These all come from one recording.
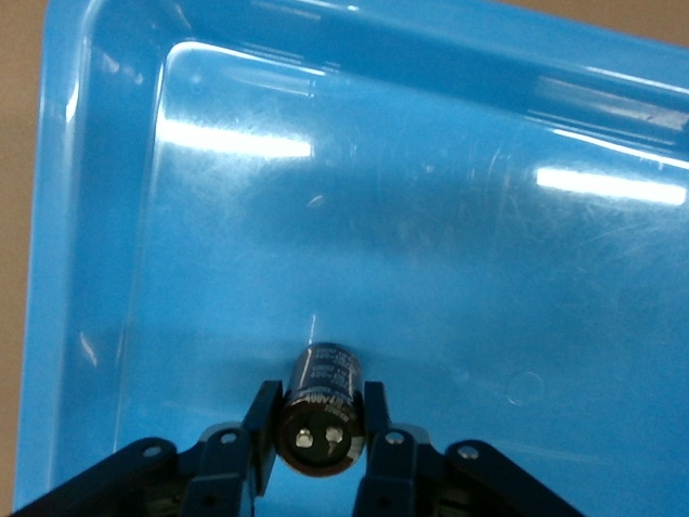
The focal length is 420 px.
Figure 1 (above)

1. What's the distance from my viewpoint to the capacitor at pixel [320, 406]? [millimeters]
135
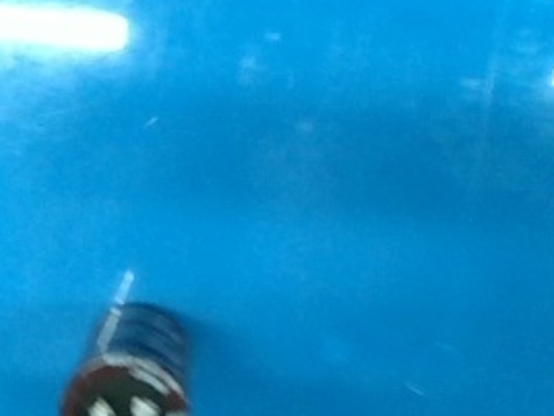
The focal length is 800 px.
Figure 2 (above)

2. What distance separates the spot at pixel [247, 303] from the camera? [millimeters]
231
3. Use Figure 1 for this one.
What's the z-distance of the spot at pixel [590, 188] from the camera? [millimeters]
166
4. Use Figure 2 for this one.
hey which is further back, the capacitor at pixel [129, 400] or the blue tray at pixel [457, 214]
blue tray
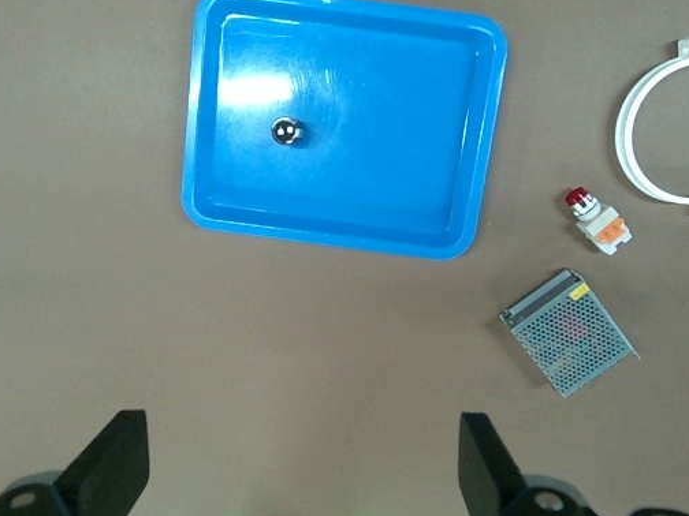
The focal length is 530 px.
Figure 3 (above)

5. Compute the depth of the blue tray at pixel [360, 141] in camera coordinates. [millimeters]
605
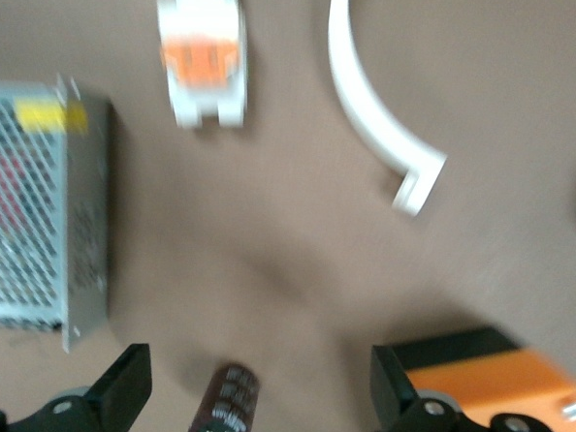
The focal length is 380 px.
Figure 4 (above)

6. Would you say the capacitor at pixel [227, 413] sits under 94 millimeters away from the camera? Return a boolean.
False
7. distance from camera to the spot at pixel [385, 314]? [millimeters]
209
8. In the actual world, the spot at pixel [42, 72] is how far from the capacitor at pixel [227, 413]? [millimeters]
201
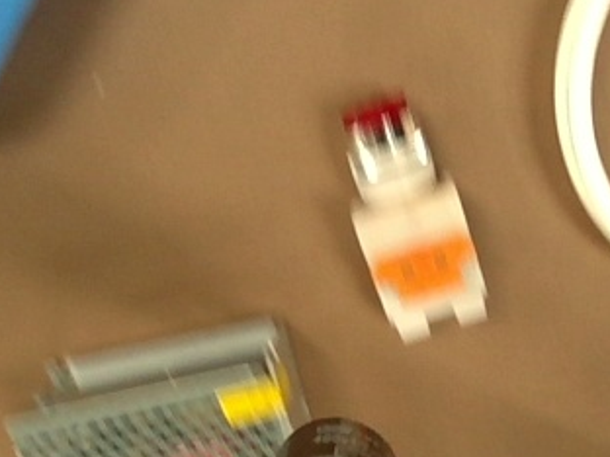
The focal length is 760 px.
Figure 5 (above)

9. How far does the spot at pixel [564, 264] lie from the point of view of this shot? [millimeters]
280
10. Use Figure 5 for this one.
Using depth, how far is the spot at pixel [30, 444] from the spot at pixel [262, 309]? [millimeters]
95
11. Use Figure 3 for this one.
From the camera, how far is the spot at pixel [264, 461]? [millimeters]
698
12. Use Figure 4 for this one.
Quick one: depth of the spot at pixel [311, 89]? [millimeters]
195
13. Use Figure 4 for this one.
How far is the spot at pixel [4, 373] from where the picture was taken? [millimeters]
222
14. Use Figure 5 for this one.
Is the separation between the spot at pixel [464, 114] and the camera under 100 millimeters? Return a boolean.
False
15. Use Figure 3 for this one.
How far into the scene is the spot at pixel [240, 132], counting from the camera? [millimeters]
604
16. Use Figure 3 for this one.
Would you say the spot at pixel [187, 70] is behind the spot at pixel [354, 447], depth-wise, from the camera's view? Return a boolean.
False
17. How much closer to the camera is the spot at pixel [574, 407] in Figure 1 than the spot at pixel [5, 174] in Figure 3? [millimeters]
431
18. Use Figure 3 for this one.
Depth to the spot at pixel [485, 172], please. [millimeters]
584
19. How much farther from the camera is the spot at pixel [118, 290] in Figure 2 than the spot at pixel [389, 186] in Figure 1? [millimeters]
61
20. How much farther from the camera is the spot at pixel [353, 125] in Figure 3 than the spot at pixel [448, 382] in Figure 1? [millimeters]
419
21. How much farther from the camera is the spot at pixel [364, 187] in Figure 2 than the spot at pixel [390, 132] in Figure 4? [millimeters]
52
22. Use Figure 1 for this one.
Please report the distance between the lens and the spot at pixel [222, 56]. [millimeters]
155
